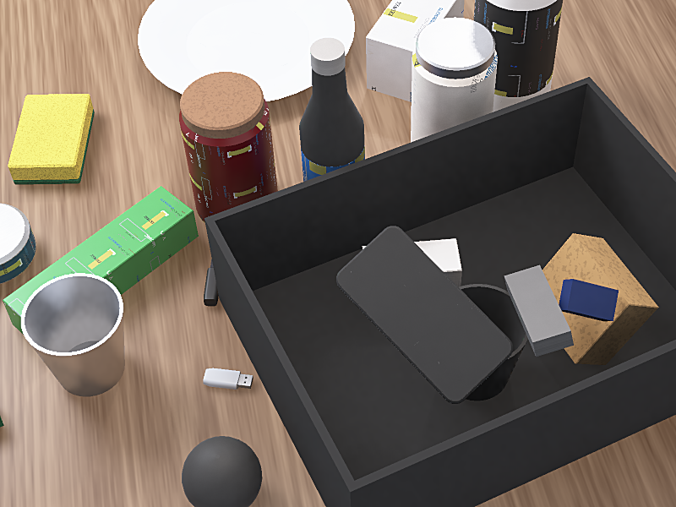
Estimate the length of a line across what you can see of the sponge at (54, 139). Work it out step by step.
Real size: about 7.6 cm
Opposite edges: (16, 132), (87, 146)
Size in pixels = sqrt((87 - 16)^2 + (146 - 132)^2) = 72 px
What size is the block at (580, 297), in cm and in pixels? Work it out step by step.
Real size: about 4.7 cm
Opposite edges: (561, 293), (615, 306)
Size in pixels = sqrt((615 - 561)^2 + (306 - 293)^2) = 56 px
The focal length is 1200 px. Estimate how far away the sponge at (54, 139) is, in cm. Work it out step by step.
Depth = focal length * real size / size in pixels = 1200 * 7.6 / 72 = 126.7 cm
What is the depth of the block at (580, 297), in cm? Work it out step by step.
Depth = focal length * real size / size in pixels = 1200 * 4.7 / 56 = 100.7 cm
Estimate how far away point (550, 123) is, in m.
1.173
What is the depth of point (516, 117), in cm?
114.3
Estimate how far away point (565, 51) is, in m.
1.359
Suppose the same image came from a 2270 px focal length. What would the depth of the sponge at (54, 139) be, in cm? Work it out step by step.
Depth = focal length * real size / size in pixels = 2270 * 7.6 / 72 = 239.6 cm
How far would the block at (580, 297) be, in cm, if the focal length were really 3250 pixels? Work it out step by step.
Depth = focal length * real size / size in pixels = 3250 * 4.7 / 56 = 272.8 cm
